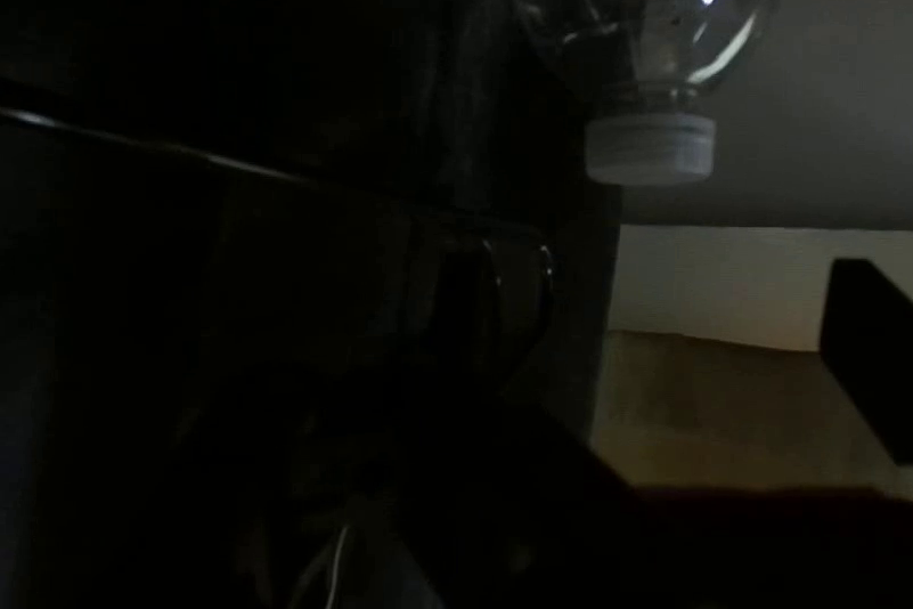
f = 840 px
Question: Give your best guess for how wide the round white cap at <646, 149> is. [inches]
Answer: 0.6 inches

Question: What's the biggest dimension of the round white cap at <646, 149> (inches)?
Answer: Around 1.0 inches long.

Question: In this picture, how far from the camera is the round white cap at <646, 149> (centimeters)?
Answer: Roughly 16.8 centimeters.

